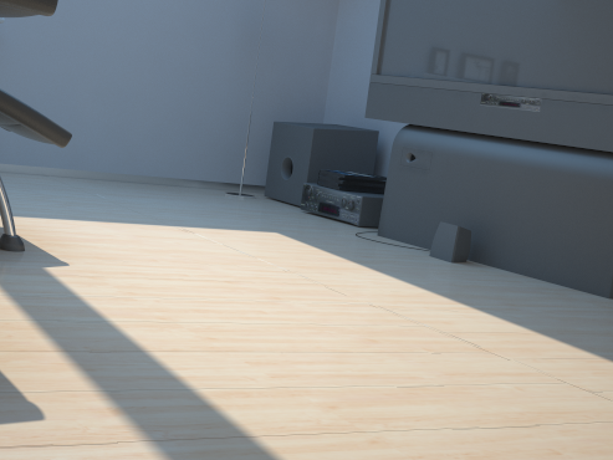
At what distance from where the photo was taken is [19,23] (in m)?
5.24

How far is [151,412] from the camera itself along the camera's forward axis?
70.9 inches

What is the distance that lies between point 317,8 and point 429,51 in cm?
160

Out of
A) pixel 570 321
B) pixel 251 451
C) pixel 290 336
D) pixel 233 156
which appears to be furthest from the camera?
pixel 233 156

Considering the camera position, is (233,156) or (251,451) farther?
(233,156)

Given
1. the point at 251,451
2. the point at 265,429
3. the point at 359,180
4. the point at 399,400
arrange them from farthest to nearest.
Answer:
the point at 359,180
the point at 399,400
the point at 265,429
the point at 251,451

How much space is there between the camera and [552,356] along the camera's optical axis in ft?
8.95

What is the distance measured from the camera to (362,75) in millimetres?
5954

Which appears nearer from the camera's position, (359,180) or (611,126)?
(611,126)

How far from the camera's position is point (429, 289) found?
3.51m

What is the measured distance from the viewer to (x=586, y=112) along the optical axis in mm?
3993

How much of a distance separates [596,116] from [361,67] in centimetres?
219

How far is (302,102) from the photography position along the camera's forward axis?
616 cm

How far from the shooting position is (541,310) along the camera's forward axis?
3.40 meters

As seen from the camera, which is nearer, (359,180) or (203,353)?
(203,353)

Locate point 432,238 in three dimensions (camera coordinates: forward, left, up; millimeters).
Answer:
(4531, -506, -30)

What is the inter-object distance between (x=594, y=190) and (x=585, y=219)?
0.35ft

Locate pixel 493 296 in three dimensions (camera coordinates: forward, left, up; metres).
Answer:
(3.54, -0.58, -0.21)

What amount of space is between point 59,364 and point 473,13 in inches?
115

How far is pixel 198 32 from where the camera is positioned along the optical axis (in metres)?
5.75

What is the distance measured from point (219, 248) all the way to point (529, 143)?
1.29 metres

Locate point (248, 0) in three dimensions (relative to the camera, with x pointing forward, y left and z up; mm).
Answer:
(5875, 314, 1237)

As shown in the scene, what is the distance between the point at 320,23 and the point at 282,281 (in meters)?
3.16
